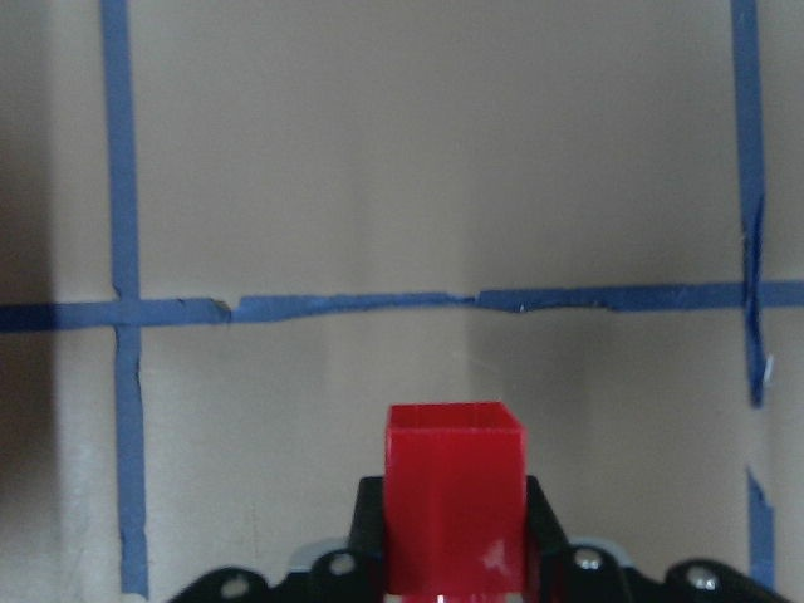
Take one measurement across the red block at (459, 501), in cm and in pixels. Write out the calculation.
Real size ~ 3.3 cm
Edge pixels: (383, 501), (525, 501)
Size in pixels = 525 - 383 = 142 px
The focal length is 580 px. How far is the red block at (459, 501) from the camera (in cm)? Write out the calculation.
Distance = focal length * real size / size in pixels = 580 * 3.3 / 142 = 13.5 cm
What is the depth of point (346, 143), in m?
0.218
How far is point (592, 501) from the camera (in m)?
0.221
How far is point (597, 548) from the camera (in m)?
0.117
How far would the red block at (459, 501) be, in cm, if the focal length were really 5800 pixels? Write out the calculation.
Distance = focal length * real size / size in pixels = 5800 * 3.3 / 142 = 134.8 cm
